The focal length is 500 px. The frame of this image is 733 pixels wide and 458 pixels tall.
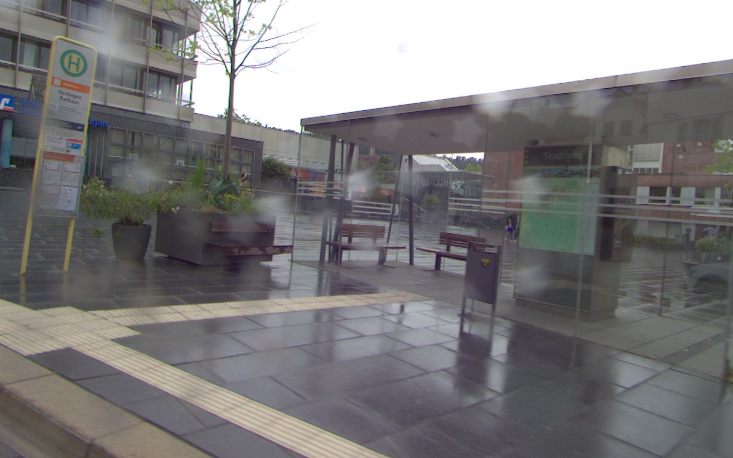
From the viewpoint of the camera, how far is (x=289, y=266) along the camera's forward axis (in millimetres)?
9656

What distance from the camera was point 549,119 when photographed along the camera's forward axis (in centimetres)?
662

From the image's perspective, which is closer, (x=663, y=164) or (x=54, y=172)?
(x=54, y=172)

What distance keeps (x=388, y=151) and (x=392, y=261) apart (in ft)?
10.3

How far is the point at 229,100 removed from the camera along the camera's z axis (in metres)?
9.10

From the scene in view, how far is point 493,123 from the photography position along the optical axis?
7.26 metres

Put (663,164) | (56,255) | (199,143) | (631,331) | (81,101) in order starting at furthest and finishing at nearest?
(663,164)
(199,143)
(56,255)
(81,101)
(631,331)

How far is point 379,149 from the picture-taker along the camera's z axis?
33.1ft

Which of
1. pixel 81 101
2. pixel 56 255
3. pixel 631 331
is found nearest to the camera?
pixel 631 331

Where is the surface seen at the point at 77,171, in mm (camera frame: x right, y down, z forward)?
(-3919, -749, 7010)

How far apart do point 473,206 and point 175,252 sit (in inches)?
234

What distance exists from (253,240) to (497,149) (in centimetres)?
453

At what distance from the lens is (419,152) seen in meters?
9.52

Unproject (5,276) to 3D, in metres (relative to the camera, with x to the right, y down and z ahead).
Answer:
(-4.63, 0.58, 6.70)

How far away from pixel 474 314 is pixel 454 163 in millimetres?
5208

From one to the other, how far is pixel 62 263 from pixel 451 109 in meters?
6.26

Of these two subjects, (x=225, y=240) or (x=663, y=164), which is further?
(x=663, y=164)

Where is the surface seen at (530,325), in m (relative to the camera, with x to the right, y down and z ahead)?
(2.07, 1.17, 6.26)

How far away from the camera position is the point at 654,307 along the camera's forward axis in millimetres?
8586

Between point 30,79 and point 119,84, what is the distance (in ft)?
33.9

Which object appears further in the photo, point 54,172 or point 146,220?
point 146,220

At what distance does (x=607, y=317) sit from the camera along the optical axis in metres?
7.15

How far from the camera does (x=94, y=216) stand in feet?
27.8
